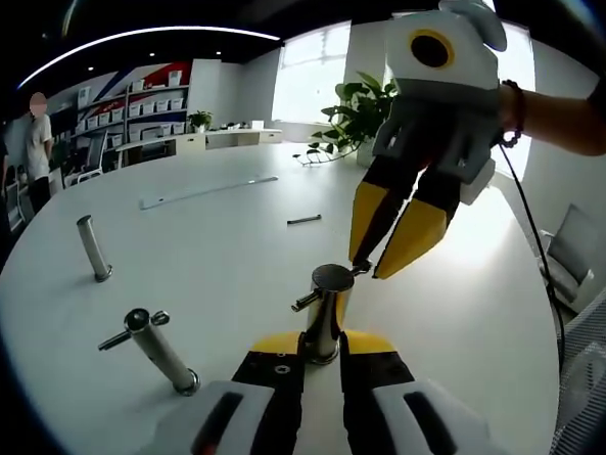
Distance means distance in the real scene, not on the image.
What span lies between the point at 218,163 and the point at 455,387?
71.3cm

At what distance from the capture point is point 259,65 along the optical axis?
12.991 feet

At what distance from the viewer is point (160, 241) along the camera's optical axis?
0.219 metres

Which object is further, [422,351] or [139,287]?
[139,287]

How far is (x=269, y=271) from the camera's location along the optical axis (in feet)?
0.640

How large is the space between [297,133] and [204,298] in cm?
372.4

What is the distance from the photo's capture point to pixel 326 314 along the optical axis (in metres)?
0.097

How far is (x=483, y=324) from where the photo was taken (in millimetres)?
135

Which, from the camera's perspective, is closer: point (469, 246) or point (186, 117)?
point (469, 246)

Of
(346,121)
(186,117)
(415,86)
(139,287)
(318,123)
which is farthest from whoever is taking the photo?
(186,117)

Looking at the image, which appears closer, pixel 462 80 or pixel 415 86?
pixel 462 80

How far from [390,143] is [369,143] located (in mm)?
612

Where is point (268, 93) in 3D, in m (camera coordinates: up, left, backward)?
(2.818, 0.773, -3.898)

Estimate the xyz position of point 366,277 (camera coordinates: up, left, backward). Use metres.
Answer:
(-0.048, -0.060, -0.197)

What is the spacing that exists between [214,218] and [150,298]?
0.156 meters

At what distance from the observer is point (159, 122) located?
147.58 inches

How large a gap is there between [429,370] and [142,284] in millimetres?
246

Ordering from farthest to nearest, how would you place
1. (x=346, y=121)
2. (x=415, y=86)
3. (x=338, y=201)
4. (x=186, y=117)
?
(x=186, y=117), (x=346, y=121), (x=338, y=201), (x=415, y=86)

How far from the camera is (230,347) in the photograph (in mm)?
121

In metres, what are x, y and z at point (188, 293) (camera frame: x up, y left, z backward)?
(-0.054, 0.097, -0.158)

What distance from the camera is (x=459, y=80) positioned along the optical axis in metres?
0.079

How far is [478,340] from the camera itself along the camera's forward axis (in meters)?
0.120

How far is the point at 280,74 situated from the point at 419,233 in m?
4.661
